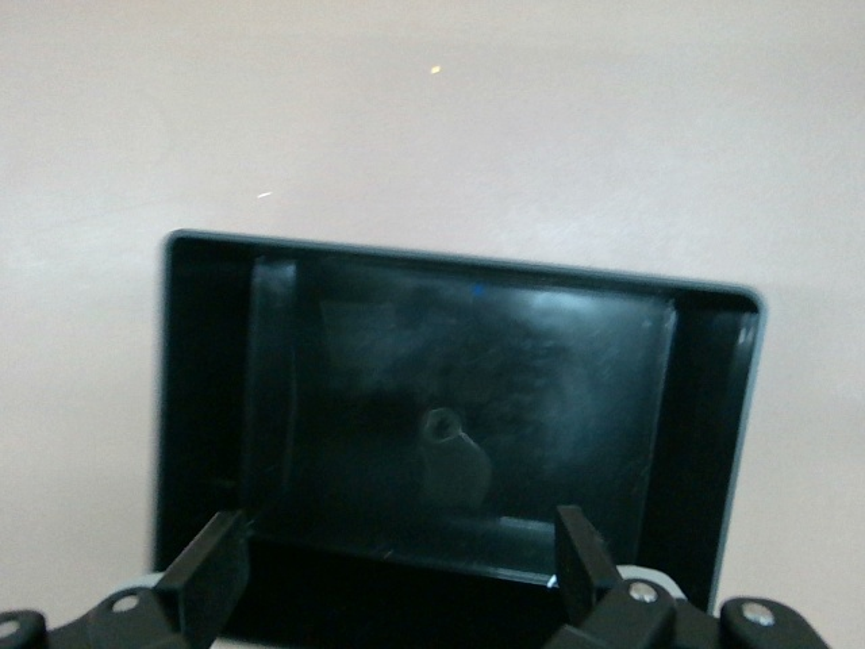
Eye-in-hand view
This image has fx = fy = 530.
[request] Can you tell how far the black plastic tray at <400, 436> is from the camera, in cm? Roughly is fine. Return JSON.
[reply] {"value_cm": 39}
